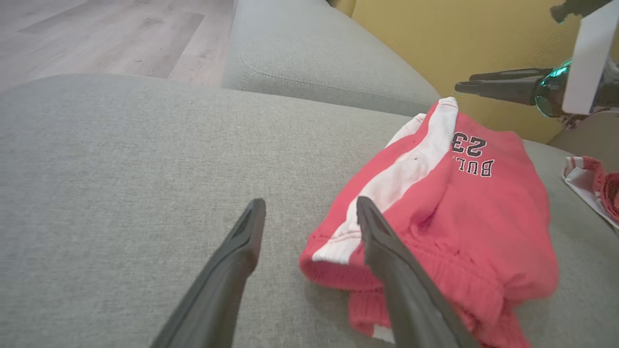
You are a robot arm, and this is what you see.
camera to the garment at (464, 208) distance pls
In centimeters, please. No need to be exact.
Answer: 15
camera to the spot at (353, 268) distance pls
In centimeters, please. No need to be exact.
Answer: 11
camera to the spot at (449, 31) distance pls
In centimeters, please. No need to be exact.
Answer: 68
